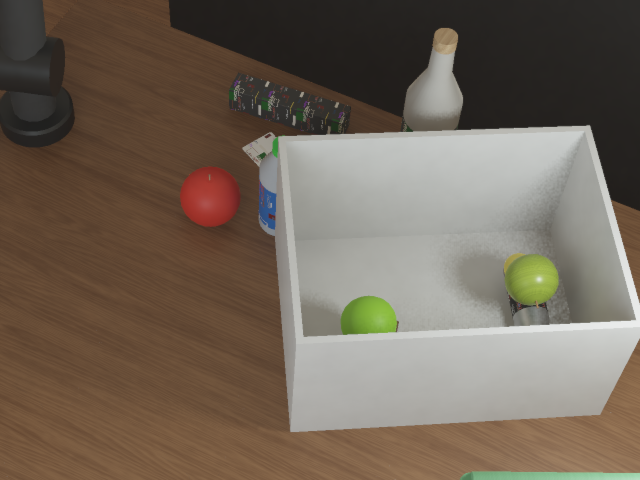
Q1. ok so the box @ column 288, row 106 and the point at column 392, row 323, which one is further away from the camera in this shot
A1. the box @ column 288, row 106

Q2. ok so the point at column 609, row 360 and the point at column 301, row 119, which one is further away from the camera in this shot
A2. the point at column 301, row 119

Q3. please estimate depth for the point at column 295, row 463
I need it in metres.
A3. 1.51 meters

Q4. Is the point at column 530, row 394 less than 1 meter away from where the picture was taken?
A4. no

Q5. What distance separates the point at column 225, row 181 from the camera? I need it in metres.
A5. 1.67 meters

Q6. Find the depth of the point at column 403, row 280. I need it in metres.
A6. 1.67 meters

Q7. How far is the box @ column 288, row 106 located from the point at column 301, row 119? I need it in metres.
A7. 0.03 meters

